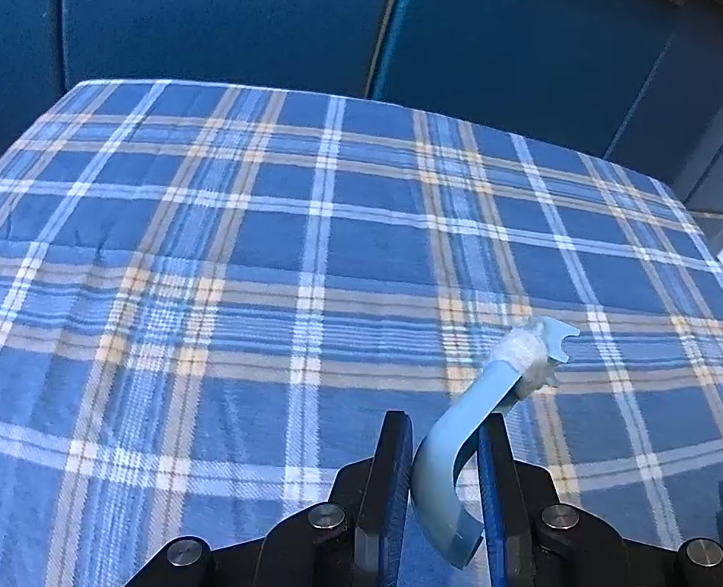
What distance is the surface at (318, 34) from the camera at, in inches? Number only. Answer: 18.9
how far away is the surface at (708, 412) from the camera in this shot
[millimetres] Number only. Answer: 197
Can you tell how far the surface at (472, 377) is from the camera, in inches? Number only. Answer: 7.7
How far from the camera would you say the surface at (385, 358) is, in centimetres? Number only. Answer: 19.8
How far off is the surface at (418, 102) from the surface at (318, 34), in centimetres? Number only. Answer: 17.0
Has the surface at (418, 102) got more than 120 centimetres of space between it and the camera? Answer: no
